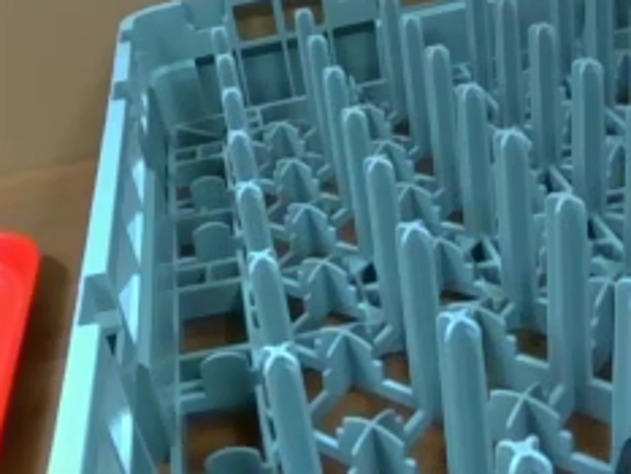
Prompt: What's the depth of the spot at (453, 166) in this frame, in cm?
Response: 47.4 centimeters.

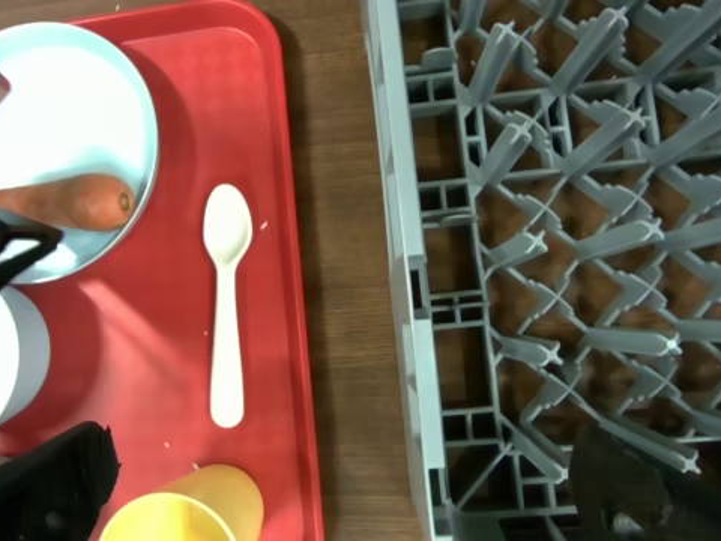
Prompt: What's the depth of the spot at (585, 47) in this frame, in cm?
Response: 26.3 centimeters.

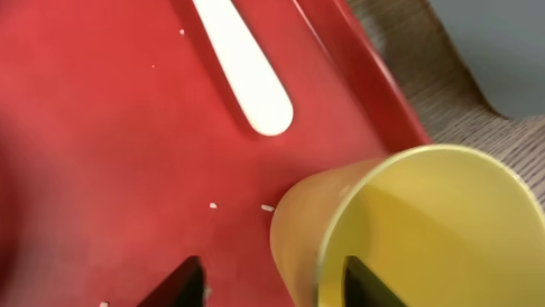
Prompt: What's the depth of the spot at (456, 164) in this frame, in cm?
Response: 10.9 centimeters.

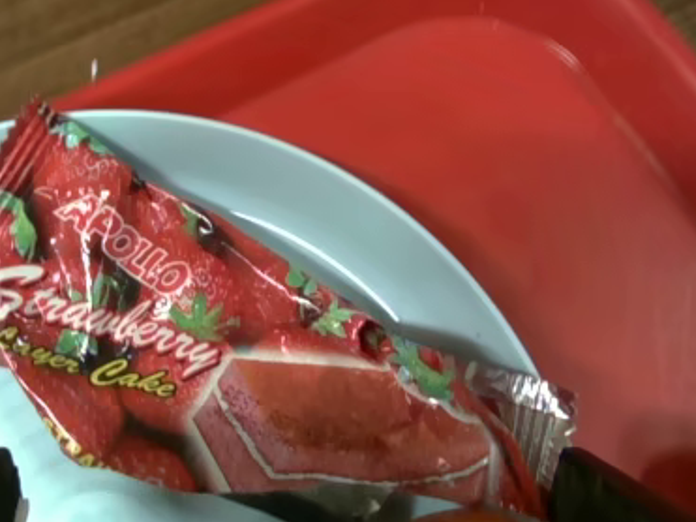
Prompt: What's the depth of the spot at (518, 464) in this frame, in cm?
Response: 10.3 centimeters.

